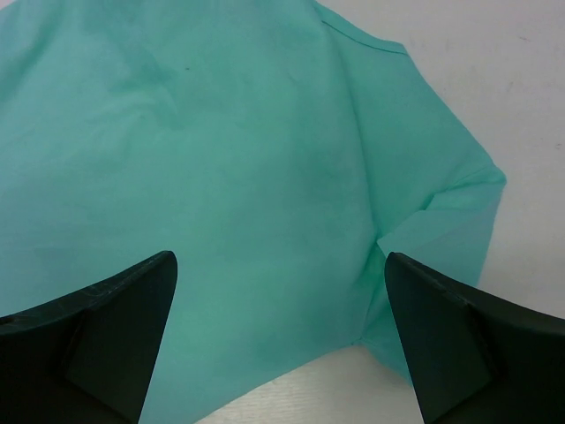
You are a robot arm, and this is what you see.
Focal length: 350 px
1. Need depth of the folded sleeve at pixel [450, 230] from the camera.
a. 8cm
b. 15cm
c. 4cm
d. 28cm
d
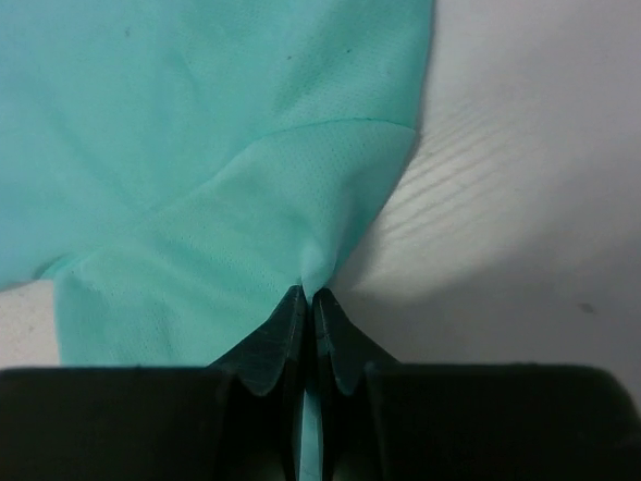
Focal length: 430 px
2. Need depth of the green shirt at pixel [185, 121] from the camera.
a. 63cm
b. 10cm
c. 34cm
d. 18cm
d
